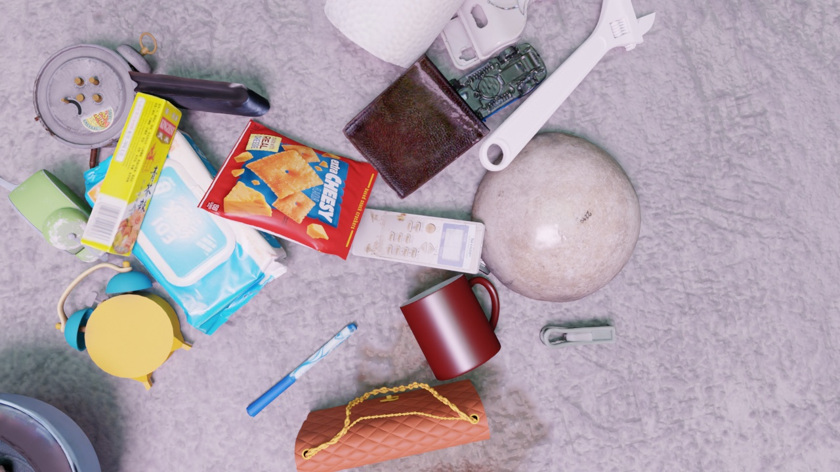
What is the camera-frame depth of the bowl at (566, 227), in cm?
60.1
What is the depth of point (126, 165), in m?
0.54
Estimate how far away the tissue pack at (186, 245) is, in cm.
60.5
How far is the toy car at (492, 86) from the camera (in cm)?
62.8
